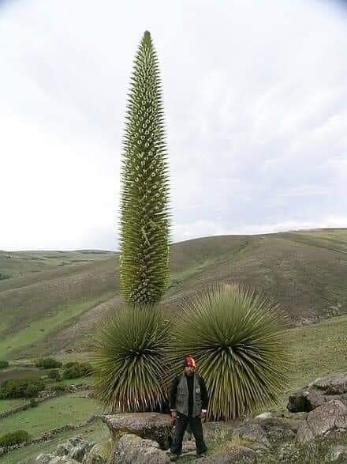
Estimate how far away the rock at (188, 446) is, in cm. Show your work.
Opposite edges: (182, 446), (195, 446)
Actual span: about 27.1 cm
Span in the image = 195 - 182 = 13 px
Focal length: about 460 px
Distance from the camera = focal length * actual span / span in the image = 460 * 27.1 / 13 = 958.9 cm
